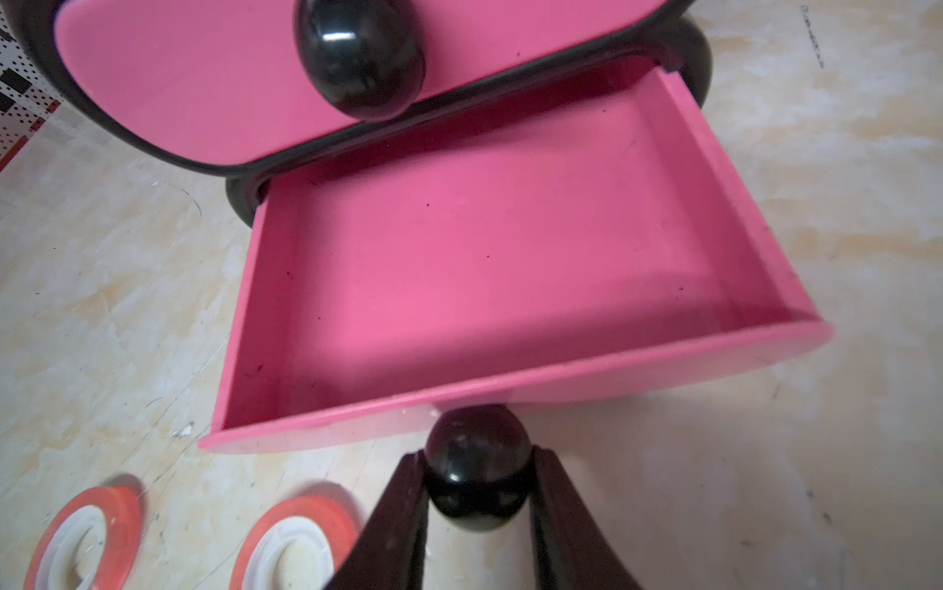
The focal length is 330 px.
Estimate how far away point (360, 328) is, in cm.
14.3
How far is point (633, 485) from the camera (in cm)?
11.0
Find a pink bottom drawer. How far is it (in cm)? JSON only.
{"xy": [538, 250], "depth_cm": 13.2}
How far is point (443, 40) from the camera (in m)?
0.092
